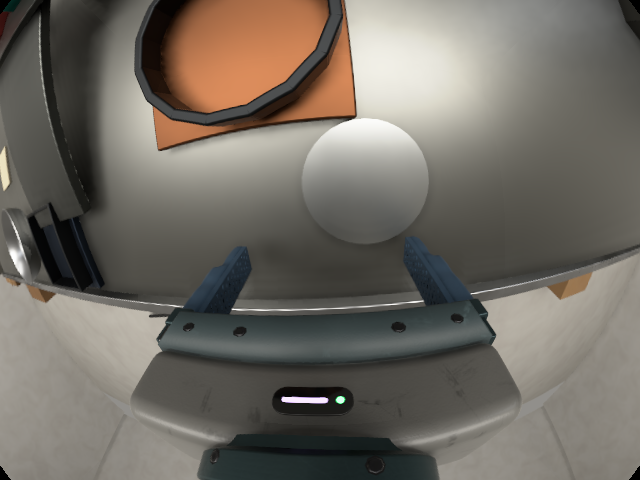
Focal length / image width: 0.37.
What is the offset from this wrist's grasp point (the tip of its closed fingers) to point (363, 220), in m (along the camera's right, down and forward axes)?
(0.027, -0.024, 0.003)

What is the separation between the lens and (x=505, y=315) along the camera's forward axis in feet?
4.070

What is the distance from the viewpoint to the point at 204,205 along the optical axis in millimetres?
174

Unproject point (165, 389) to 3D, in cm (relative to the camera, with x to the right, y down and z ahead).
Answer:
(-4.3, 4.1, 4.6)

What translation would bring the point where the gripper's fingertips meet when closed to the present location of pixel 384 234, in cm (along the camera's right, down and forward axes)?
(4.4, -1.4, 0.7)

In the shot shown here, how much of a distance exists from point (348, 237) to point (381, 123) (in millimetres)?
84

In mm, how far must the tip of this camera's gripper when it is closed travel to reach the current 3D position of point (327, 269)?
34

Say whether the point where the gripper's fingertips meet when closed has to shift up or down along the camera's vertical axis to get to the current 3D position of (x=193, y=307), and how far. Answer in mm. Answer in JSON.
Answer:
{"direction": "down", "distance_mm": 23}

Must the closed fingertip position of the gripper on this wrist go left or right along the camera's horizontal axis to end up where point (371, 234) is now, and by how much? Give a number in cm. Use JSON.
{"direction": "right", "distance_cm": 3.4}

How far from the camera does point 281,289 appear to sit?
0.672ft

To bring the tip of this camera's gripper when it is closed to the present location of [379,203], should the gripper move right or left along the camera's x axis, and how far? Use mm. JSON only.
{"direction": "right", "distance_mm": 38}

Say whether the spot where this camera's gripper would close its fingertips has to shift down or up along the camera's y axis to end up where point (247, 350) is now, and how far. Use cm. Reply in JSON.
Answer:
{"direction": "down", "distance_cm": 2.3}

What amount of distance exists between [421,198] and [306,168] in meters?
0.084

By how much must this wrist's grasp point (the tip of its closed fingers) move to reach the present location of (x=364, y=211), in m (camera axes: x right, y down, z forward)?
(0.027, -0.030, 0.000)

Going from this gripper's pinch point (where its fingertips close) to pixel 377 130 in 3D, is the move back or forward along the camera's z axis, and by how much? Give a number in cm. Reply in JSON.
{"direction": "back", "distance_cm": 2.4}

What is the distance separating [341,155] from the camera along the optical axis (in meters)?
0.148

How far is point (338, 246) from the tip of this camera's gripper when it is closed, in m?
0.024

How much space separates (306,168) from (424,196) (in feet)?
0.282

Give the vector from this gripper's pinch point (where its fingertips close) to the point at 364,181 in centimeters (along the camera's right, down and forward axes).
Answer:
(2.6, -5.0, -0.9)

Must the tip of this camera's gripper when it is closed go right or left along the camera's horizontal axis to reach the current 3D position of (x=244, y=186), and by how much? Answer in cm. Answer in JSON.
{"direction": "left", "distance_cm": 6.0}
